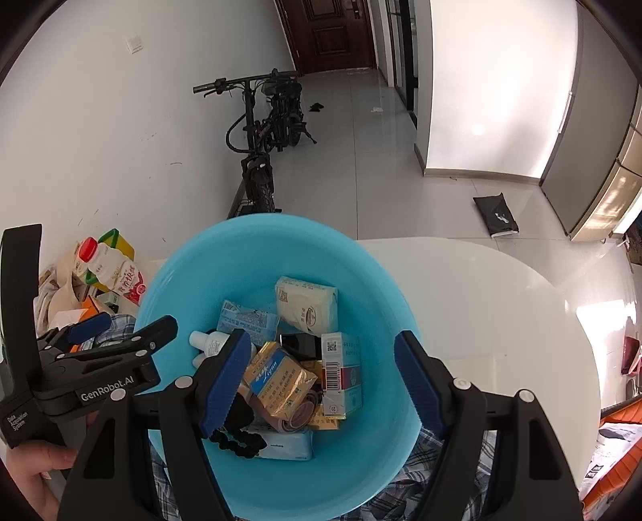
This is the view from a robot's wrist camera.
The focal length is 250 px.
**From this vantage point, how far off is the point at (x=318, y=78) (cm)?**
276.6 cm

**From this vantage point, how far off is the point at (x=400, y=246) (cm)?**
37.1 cm

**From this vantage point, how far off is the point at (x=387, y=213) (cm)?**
133.0 cm

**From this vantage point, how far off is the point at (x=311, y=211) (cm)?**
144.2 cm

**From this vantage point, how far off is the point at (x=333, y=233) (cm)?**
20.5 cm

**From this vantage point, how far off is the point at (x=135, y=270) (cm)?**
34.3 cm

